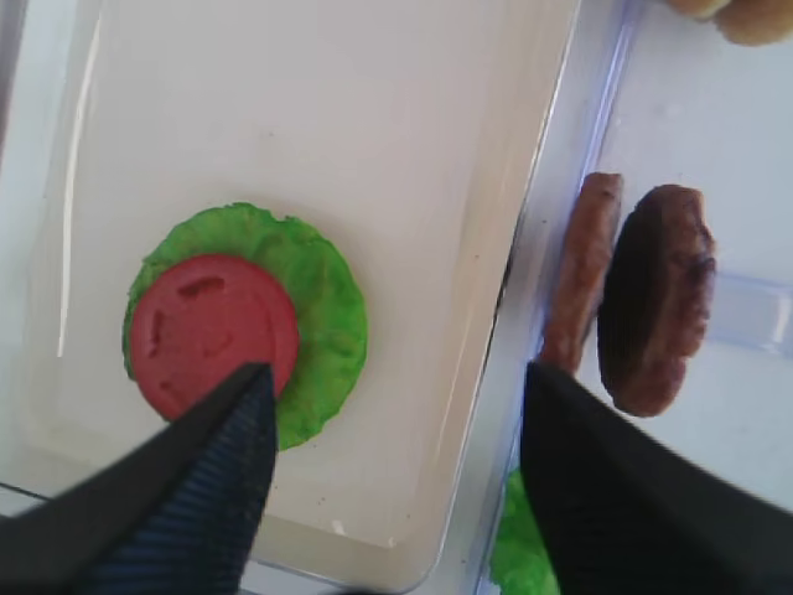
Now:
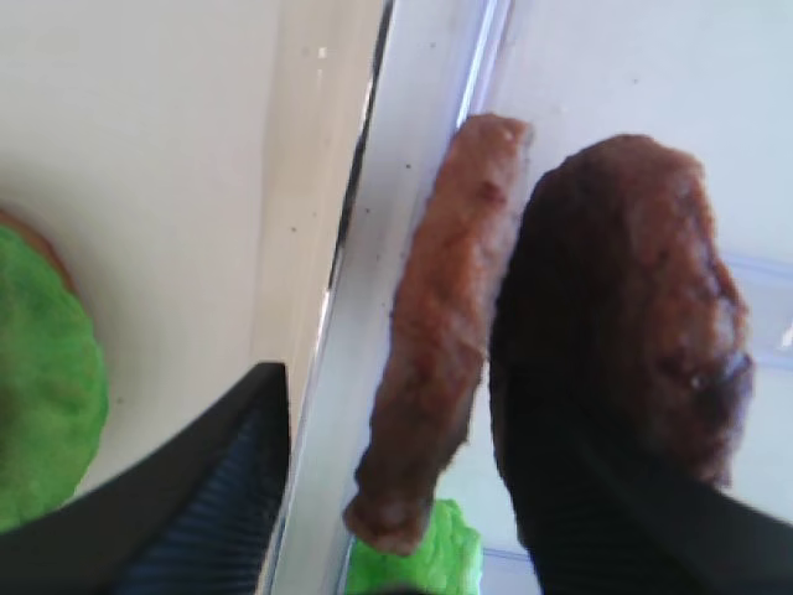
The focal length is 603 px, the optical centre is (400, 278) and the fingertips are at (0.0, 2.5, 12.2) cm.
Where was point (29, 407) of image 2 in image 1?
[320, 352]
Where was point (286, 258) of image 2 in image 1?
[472, 273]
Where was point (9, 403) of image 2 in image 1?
[309, 349]
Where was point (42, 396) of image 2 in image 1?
[329, 347]
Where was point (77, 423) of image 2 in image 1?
[347, 363]
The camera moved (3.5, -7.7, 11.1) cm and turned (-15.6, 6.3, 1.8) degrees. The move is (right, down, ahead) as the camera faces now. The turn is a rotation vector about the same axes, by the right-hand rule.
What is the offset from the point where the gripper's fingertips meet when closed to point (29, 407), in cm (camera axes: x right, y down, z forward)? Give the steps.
In image 1: (320, 352)
Lens distortion: small
Without the rotation = (320, 352) rotated by (15.6, -6.3, -1.8) degrees = (250, 190)
Disparity in x = 250 - 29 = 221 px
Pixels from centre = 250 - 400 = -150 px
Depth = (focal length * move right - pixels from centre * move ahead) / disparity = (603 * 3.5 - (-150) * 11.1) / 221 = (2110.5 - (-1665)) / 221 = 3775.5 / 221 = 17.1 cm
Right of the camera = (x - centre x) * depth / focal length = (29 - 400) * 17.1 / 603 = -10.5 cm
Down from the camera = (y - centre y) * depth / focal length = (407 - 278) * 17.1 / 603 = 3.7 cm
From the fingertips = (right, down, depth) - fingertips = (-10.5, 3.7, 17.1) - (0.0, 2.5, 12.2) = (-10.5, 1.2, 4.9) cm
Between the fingers? no
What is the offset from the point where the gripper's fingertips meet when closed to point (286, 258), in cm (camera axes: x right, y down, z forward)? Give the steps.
In image 1: (472, 273)
Lens distortion: small
Without the rotation = (472, 273) rotated by (15.6, -6.3, -1.8) degrees = (404, 103)
Disparity in y = 103 - 258 = -155 px
Pixels from centre = 103 - 278 = -175 px
Depth = (focal length * move down - pixels from centre * move ahead) / disparity = (603 * (-7.7) - (-175) * 11.1) / (-155) = (-4643.1 - (-1942.5)) / (-155) = -2700.6 / (-155) = 17.4 cm
Right of the camera = (x - centre x) * depth / focal length = (286 - 400) * 17.4 / 603 = -3.3 cm
Down from the camera = (y - centre y) * depth / focal length = (258 - 278) * 17.4 / 603 = -0.6 cm
From the fingertips = (right, down, depth) - fingertips = (-3.3, -0.6, 17.4) - (0.0, 2.5, 12.2) = (-3.3, -3.1, 5.2) cm
Between the fingers? no
